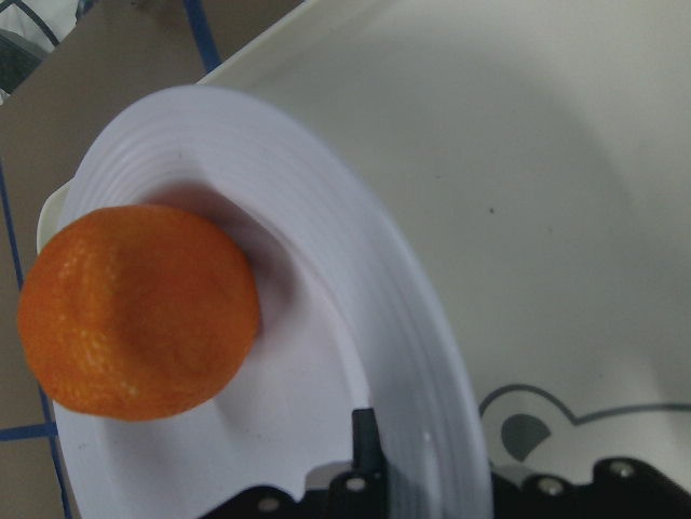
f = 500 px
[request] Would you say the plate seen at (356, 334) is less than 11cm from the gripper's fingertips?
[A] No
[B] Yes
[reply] B
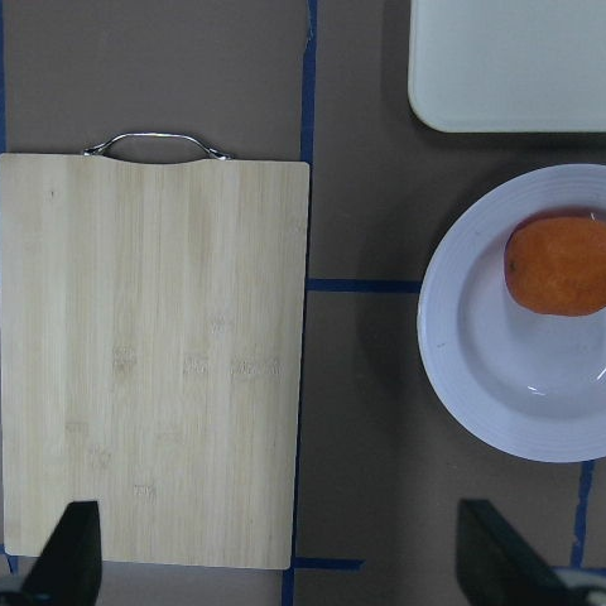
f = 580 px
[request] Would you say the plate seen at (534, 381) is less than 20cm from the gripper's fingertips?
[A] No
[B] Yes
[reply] A
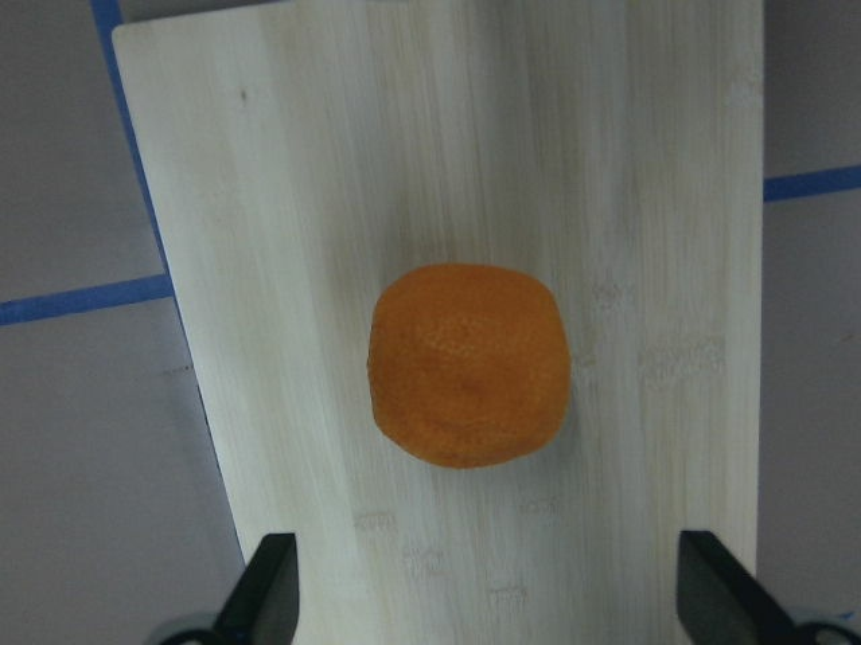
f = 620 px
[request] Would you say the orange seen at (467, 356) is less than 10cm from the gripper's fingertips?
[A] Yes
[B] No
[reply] A
